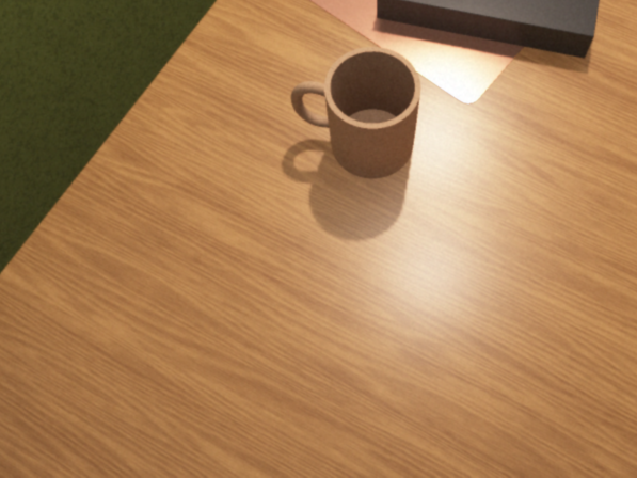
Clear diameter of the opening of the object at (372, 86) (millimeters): 69
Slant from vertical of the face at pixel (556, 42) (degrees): 0
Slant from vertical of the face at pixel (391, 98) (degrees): 1
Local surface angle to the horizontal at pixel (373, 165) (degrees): 89
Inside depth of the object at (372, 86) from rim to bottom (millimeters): 88
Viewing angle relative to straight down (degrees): 22
